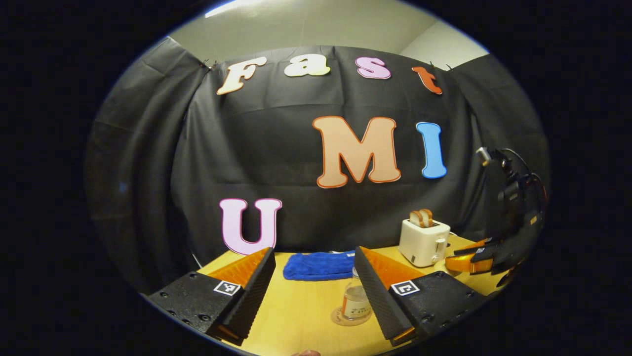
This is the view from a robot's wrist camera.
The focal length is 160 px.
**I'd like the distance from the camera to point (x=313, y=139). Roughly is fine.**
59 centimetres.

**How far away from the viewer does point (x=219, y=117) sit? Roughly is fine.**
63 centimetres.

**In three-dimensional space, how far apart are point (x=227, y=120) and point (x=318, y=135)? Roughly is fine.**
46 centimetres.

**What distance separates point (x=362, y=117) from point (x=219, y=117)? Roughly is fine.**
69 centimetres.

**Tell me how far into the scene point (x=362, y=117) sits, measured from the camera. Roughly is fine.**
60 centimetres.

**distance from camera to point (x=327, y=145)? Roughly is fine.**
57 centimetres.

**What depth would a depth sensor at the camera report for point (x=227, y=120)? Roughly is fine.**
63 centimetres.

